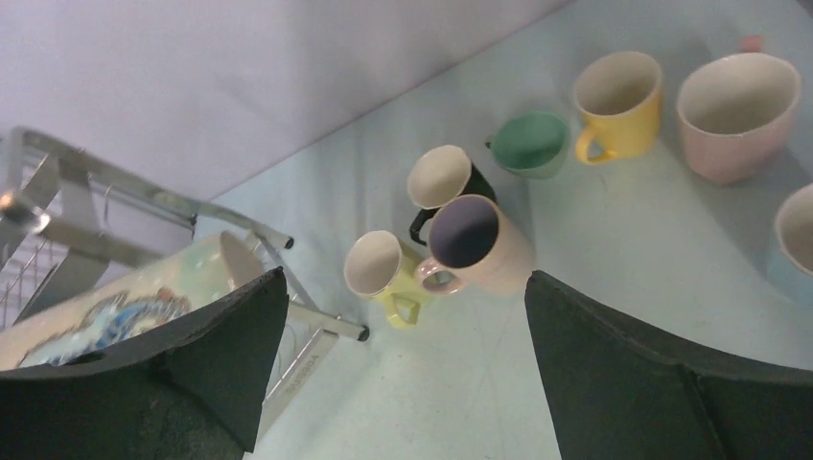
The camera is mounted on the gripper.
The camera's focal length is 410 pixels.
Should a planner that only sees the right half of the picture be able to grasp the green cup at (529, 144)? Yes
Were the two exactly the same model, which would appear bigger in this gripper's view, the green cup at (529, 144) or the light blue cup at (791, 235)? The light blue cup
Passing an item from the spot of the green cup at (529, 144) to the spot of the light blue cup at (791, 235), which image direction does it move: left or right? Right
From the camera's view, to which side is the gripper displaced from the beige cup at (481, 229), right or left? Left
To slide the beige cup at (481, 229) away from the light blue cup at (791, 235), which way should I push it, right or left, from the camera's view? Left
Does reaching the light blue cup at (791, 235) with the camera take a longer move than reaching the green cup at (529, 144)? No
